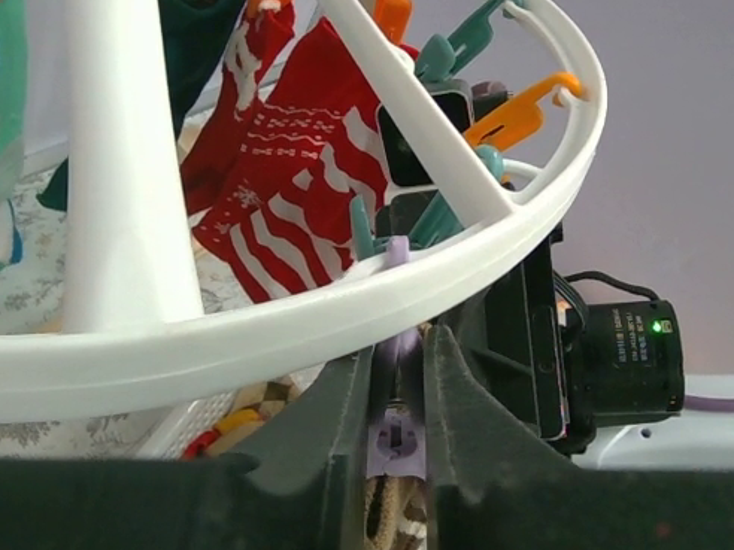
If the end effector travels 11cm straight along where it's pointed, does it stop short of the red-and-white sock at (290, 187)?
yes

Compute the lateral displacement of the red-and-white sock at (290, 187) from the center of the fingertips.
5.4cm left

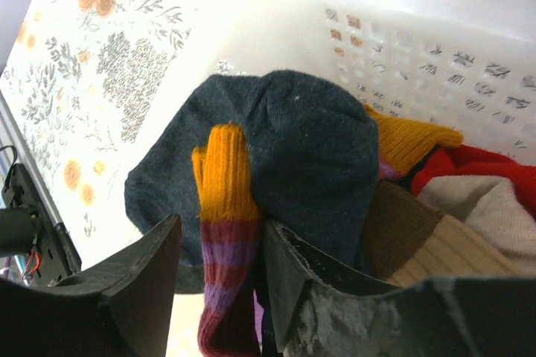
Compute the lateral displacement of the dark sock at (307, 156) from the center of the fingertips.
3.1cm right

